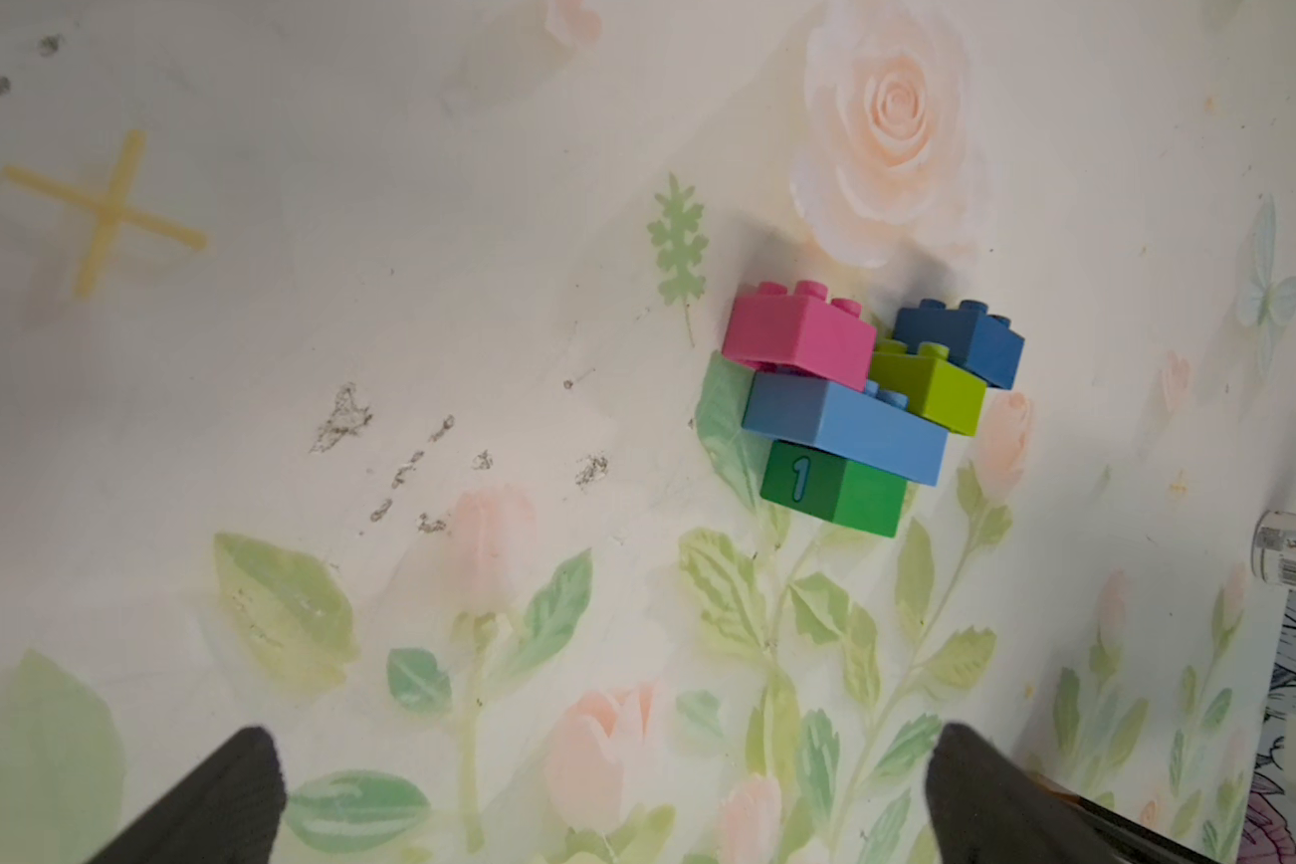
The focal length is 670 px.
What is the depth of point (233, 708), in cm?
15.3
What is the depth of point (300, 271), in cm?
15.1
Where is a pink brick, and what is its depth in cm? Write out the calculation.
Position in the image: (793, 330)
Edges: (732, 315), (874, 344)
Apparent size = √((874 - 732)² + (344 - 315)²) = 145 px
Physical size ≈ 4.3 cm
Depth = focal length × physical size / apparent size = 670 × 4.3 / 145 = 19.9 cm
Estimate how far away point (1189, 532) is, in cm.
41.6
